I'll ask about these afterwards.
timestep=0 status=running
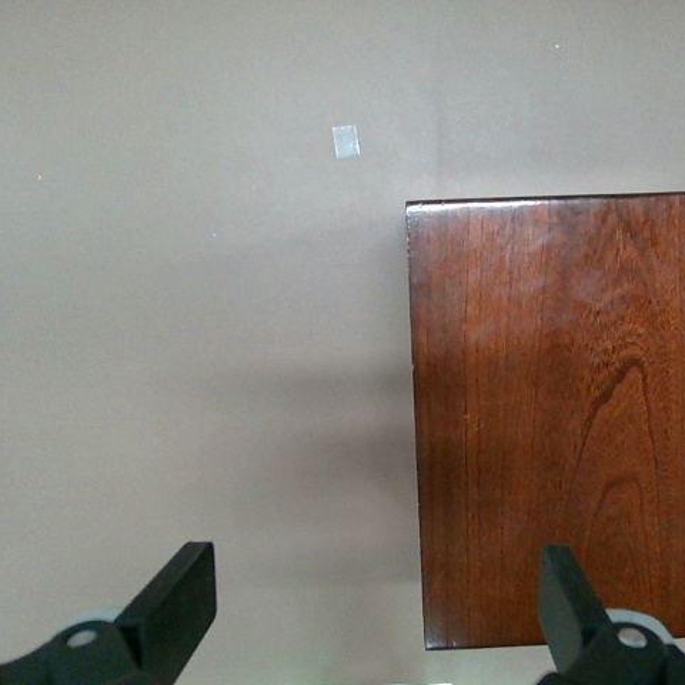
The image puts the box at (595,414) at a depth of 39.6 centimeters.
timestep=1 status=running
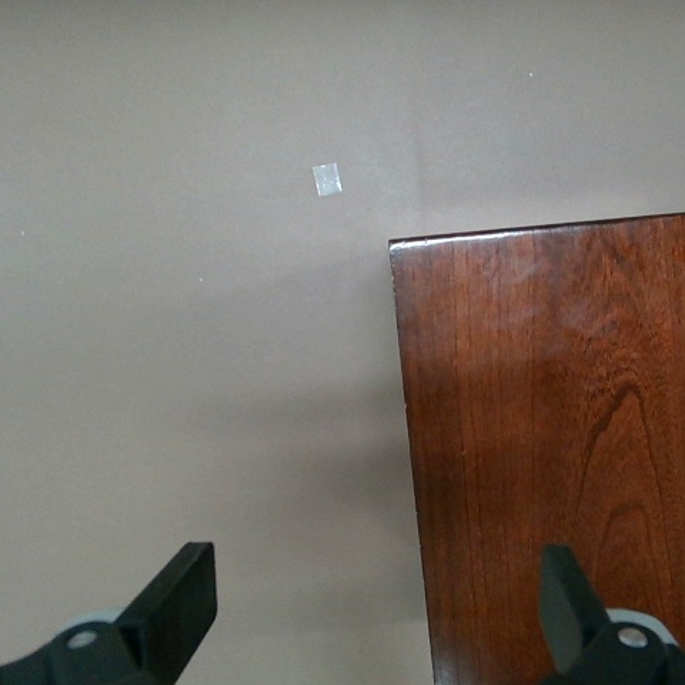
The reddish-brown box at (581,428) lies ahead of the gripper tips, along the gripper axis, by 22.2 centimeters.
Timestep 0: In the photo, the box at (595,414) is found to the right of the gripper.
